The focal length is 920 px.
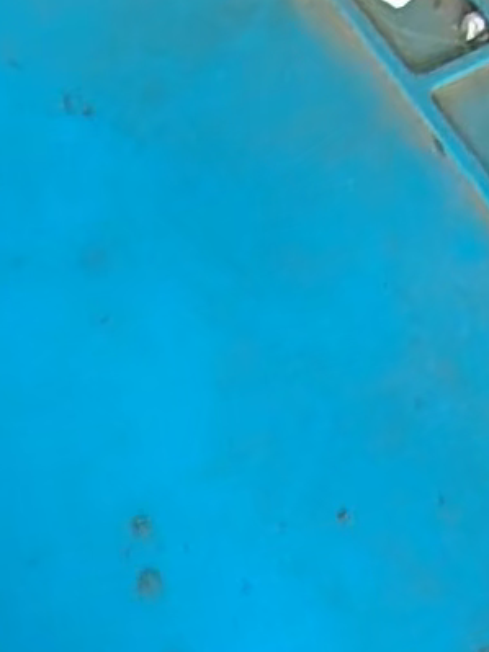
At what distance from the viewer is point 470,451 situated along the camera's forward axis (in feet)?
0.306

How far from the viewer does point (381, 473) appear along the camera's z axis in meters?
0.093

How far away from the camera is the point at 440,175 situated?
0.109 meters

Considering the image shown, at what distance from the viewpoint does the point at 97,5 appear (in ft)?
0.405

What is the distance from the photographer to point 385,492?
0.092 m

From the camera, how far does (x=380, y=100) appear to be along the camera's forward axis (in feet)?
0.374

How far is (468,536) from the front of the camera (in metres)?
0.089

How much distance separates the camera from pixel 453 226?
0.106 metres

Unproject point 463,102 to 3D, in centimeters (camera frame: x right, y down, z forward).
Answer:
(2.6, -2.6, 11.4)

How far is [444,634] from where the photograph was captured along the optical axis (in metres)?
0.085

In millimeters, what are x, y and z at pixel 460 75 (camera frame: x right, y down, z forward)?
(26, -29, 116)

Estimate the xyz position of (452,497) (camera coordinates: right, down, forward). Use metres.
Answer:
(0.021, 0.017, 0.091)
